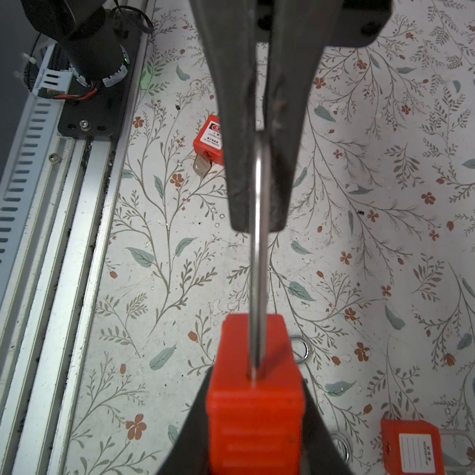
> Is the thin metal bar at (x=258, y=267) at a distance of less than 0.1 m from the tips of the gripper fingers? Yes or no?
yes
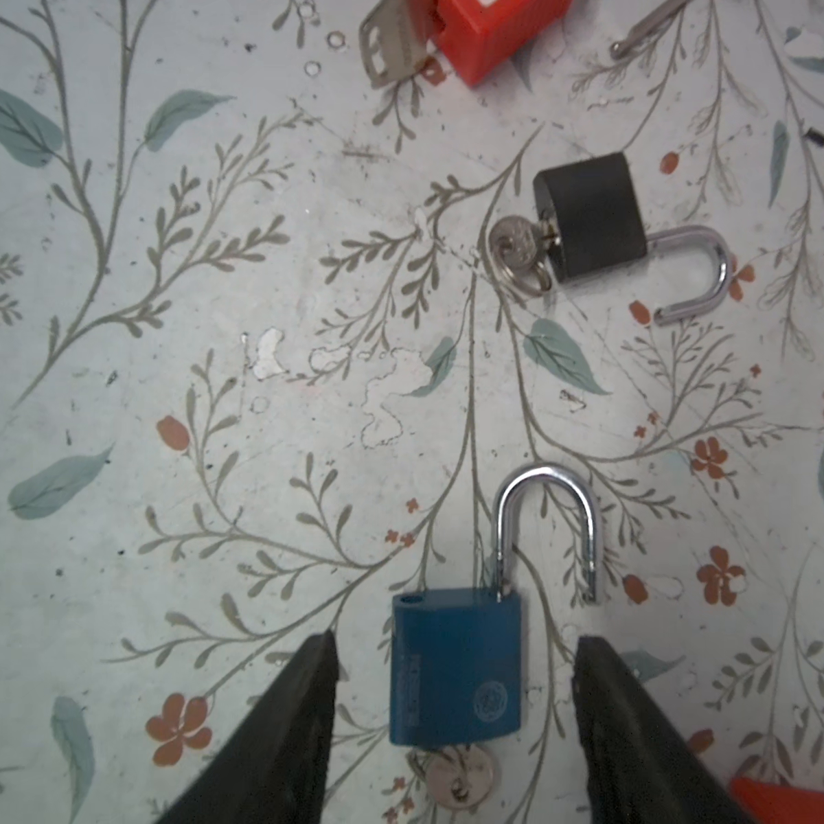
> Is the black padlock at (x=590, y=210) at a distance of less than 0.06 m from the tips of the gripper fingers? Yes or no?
no
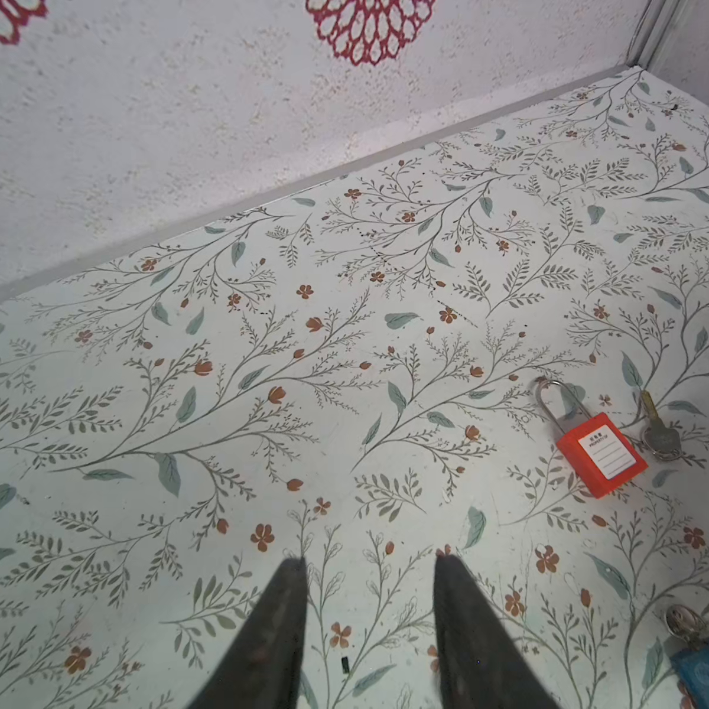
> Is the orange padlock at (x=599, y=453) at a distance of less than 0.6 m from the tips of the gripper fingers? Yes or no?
yes
